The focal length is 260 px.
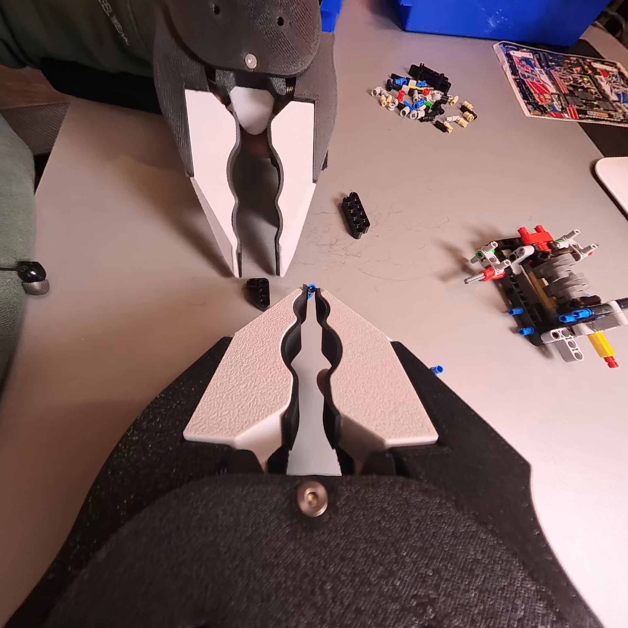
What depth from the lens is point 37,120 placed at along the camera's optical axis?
0.324m

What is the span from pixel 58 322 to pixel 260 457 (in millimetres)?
182

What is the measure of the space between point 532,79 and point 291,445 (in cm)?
53.3

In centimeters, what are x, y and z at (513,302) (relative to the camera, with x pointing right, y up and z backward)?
(15.4, 0.9, -20.3)

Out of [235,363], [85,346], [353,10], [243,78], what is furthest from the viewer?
[353,10]

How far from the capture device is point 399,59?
341 millimetres

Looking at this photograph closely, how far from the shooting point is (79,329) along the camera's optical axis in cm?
16.9

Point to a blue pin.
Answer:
[310,288]

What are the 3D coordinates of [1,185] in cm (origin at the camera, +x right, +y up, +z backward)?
(-21.3, 8.7, -18.0)

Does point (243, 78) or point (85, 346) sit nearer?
point (243, 78)

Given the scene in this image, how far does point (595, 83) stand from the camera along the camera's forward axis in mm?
363

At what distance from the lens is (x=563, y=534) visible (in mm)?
148

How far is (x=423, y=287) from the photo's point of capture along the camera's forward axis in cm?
20.6

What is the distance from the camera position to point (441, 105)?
308 millimetres

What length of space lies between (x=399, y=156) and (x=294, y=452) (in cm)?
28.2

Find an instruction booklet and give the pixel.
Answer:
(564, 83)

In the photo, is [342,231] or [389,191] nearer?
[342,231]

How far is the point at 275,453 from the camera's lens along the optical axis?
15.1cm

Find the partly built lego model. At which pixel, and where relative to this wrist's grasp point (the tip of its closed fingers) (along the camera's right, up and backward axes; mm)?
(550, 295), offset (174, -1, -41)

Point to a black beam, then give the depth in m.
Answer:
[355,215], 0.220 m

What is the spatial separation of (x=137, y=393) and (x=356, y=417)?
148mm
